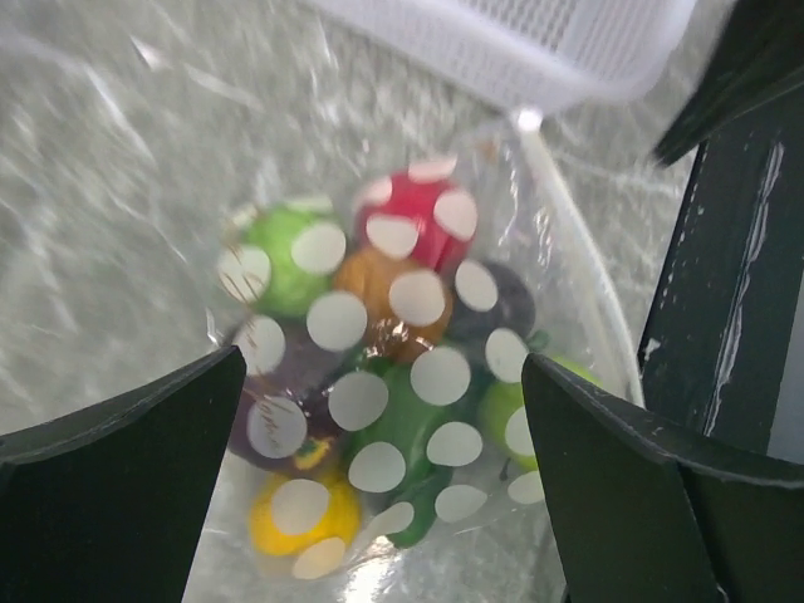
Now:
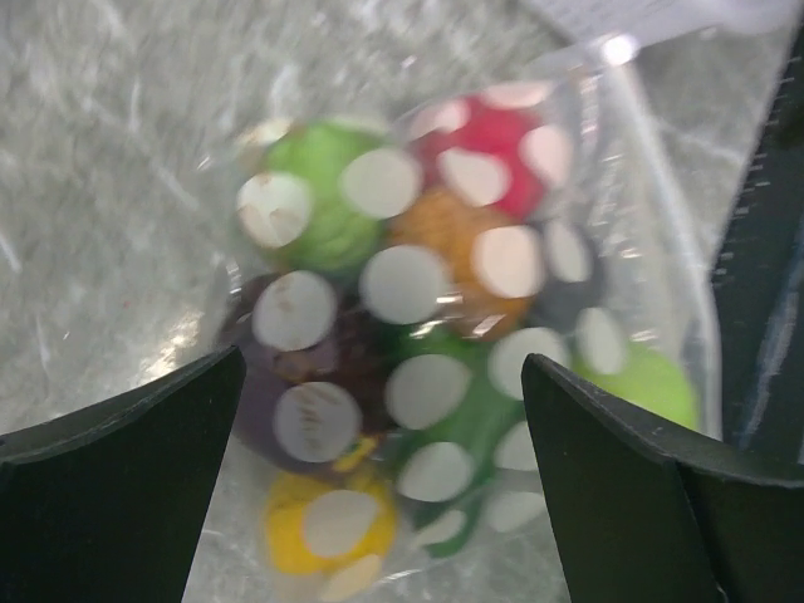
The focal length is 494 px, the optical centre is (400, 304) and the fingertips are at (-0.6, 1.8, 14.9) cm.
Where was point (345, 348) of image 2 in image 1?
[297, 371]
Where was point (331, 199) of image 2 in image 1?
[285, 263]
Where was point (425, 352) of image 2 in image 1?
[355, 371]
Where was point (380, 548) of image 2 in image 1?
[343, 533]
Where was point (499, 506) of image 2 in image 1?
[442, 499]
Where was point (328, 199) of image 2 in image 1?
[283, 263]
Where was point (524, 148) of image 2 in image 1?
[436, 210]
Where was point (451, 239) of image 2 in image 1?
[372, 285]
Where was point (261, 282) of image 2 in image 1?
[237, 327]
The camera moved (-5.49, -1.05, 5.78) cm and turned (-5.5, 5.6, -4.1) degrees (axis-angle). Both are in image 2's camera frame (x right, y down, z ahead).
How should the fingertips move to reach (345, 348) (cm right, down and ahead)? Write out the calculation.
Same point in image 1: (297, 371)
Lens distortion: small
Corrected for the turn = (297, 371) rotated by (5.5, -5.6, 4.1) degrees = (243, 315)
Parallax in x = 243 − 345 = -102 px
Pixels from centre = 243 − 400 = -157 px
Depth = (focal length × move right − pixels from centre × move ahead) ÷ parallax = (494 × (-5.49) − (-157) × 5.78) ÷ (-102) = (-2712.06 − (-907.46)) ÷ (-102) = -1804.6 ÷ (-102) = 17.7 cm
Right of the camera = (x − centre x) × depth ÷ focal length = (345 − 400) × 17.7 ÷ 494 = -2.0 cm
Down from the camera = (y − centre y) × depth ÷ focal length = (348 − 304) × 17.7 ÷ 494 = 1.6 cm
Offset = (right, down, depth) − fingertips = (-2.0, 1.6, 17.7) − (-0.6, 1.8, 14.9) = (-1.4, -0.2, 2.8) cm
Would closing now pinch that exact spot? no
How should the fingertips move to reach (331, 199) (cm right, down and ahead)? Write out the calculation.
Same point in image 1: (285, 263)
Lens distortion: small
Corrected for the turn = (285, 263) rotated by (5.5, -5.6, 4.1) degrees = (236, 203)
Parallax in x = 236 − 331 = -95 px
Pixels from centre = 236 − 400 = -164 px
Depth = (focal length × move right − pixels from centre × move ahead) ÷ parallax = (494 × (-5.49) − (-164) × 5.78) ÷ (-95) = (-2712.06 − (-947.92)) ÷ (-95) = -1764.14 ÷ (-95) = 18.6 cm
Right of the camera = (x − centre x) × depth ÷ focal length = (331 − 400) × 18.6 ÷ 494 = -2.6 cm
Down from the camera = (y − centre y) × depth ÷ focal length = (199 − 304) × 18.6 ÷ 494 = -4.0 cm
Offset = (right, down, depth) − fingertips = (-2.6, -4.0, 18.6) − (-0.6, 1.8, 14.9) = (-2.0, -5.8, 3.7) cm
Would closing now pinch that exact spot? no
